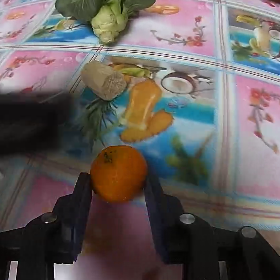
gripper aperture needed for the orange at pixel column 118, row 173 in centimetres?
I'd put it at 3.3 centimetres.
